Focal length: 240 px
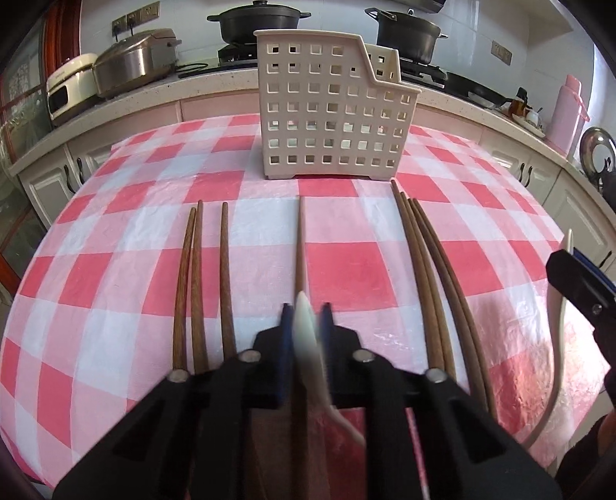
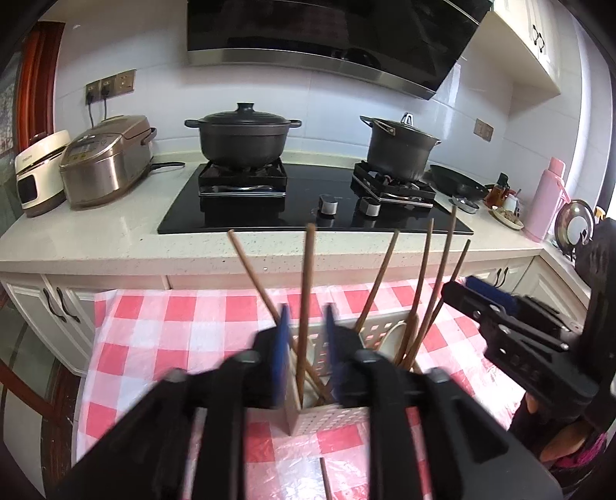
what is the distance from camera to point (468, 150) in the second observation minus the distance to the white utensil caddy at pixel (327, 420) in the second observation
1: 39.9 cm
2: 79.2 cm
2

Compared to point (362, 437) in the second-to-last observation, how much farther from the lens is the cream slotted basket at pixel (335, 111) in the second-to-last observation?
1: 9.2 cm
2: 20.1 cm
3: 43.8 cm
1

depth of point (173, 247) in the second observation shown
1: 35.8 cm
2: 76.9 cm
1

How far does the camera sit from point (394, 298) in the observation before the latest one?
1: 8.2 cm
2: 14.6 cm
2

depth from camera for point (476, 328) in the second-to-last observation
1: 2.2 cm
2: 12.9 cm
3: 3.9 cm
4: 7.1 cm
2

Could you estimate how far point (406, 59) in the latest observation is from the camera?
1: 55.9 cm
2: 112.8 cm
1

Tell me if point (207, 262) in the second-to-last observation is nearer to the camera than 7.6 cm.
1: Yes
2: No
2

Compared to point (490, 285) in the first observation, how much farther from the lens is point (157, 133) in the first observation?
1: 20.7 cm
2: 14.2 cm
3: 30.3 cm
1

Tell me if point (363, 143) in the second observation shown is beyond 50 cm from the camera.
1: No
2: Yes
2

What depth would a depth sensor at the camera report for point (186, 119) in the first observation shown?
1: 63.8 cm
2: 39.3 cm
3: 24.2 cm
2

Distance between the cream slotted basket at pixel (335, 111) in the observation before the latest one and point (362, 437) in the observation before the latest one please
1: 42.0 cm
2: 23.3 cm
2

